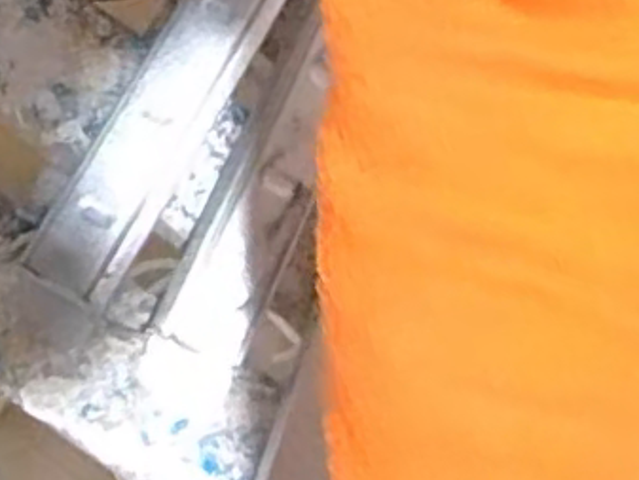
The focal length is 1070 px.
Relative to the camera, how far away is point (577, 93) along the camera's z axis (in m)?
0.204

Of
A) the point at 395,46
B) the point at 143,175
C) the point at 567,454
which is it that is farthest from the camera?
the point at 143,175

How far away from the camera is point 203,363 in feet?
1.445

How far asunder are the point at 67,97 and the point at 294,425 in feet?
0.557

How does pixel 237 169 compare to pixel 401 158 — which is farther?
pixel 237 169

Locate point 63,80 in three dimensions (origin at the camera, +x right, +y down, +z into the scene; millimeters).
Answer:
(-111, -69, 452)

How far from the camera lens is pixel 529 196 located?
0.675 ft

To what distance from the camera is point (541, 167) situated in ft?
0.674

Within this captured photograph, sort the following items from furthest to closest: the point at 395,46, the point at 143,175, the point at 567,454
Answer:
1. the point at 143,175
2. the point at 395,46
3. the point at 567,454

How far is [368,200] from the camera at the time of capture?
0.223 m

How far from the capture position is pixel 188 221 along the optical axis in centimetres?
45.0

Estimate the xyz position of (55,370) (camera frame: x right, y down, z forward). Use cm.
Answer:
(-10.8, 5.4, 42.9)

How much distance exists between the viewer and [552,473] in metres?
0.198

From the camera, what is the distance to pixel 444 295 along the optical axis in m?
0.208

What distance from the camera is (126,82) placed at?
1.500 feet

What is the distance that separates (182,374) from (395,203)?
0.241 metres

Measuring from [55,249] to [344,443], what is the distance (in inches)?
8.82

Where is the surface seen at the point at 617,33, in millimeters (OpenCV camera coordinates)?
(55, -38, 202)

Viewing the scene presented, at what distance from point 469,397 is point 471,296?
19 mm

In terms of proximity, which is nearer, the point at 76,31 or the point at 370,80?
the point at 370,80

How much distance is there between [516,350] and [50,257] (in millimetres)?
258

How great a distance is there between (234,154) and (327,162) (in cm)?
21.1
